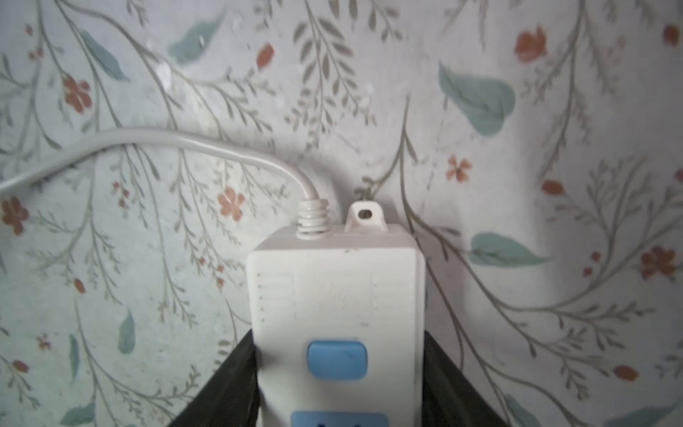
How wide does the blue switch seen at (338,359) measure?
roughly 0.4 inches
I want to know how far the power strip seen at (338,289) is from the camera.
Roughly 2.7 inches.
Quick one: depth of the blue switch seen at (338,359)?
Depth: 2.7 inches.
